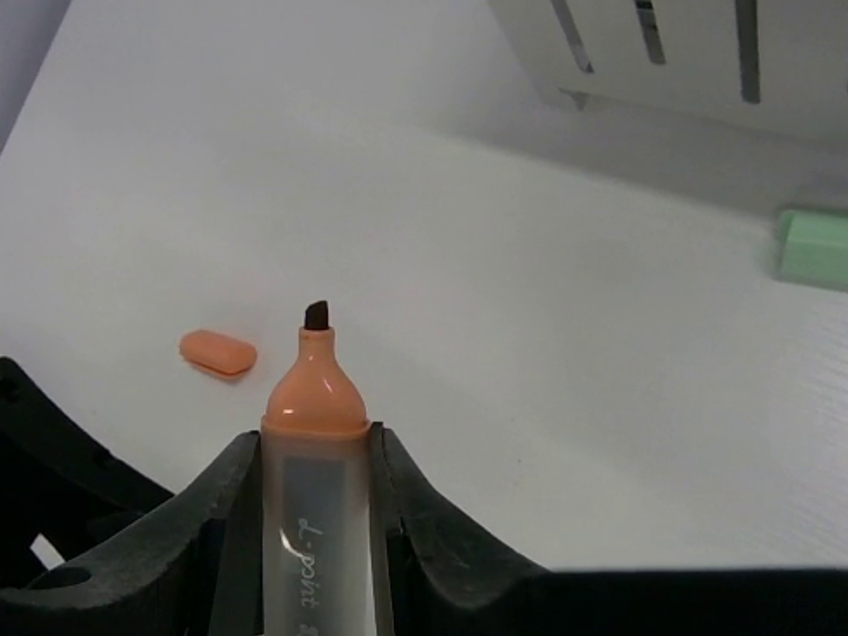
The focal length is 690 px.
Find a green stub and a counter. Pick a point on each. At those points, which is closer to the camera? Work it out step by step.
Green stub: at (836, 251), depth ≈ 22.5 cm
Counter: at (477, 318), depth ≈ 31.0 cm
Depths: 22.5 < 31.0
Closer to the camera: green stub
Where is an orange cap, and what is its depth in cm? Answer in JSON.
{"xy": [220, 353], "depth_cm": 37.0}
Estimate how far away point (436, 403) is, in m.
0.312
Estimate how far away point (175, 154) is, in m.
0.456
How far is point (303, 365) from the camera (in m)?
0.142
